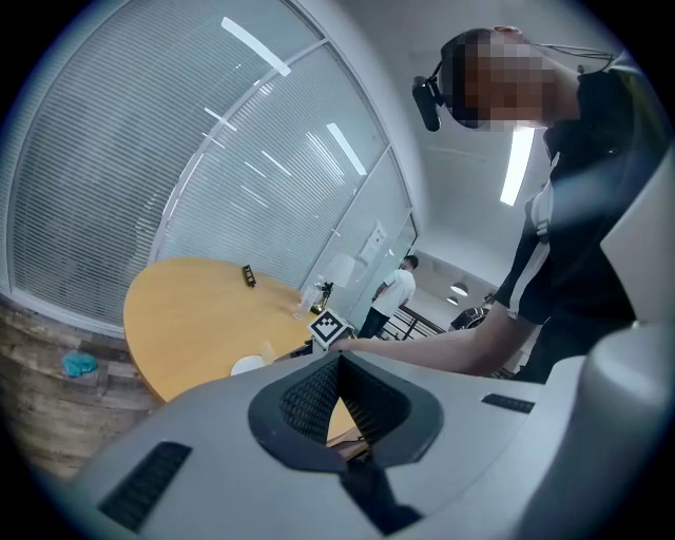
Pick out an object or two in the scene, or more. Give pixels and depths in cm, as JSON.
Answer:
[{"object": "plate", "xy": [248, 365], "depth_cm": 30.9}]

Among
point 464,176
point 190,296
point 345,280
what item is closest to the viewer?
point 190,296

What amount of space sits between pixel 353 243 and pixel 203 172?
52.79 inches

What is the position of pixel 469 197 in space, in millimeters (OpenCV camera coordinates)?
(1975, -1089, 1861)

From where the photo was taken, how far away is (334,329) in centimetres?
31.5

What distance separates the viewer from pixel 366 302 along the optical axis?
2490 mm

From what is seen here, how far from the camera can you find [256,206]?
33.58 inches

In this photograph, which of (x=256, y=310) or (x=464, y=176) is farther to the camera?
(x=464, y=176)

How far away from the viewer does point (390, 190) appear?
63.98 inches

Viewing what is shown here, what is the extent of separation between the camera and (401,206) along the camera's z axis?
192.3 cm

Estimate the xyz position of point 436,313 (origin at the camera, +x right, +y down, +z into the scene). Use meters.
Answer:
(2.601, 1.158, 3.757)

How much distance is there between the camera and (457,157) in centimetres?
147.9

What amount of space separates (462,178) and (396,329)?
3269 millimetres

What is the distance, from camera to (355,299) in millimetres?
2187

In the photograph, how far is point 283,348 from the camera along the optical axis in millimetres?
454

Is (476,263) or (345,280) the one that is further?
(476,263)

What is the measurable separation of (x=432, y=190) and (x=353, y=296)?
2146 millimetres

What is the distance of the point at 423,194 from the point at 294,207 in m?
2.081
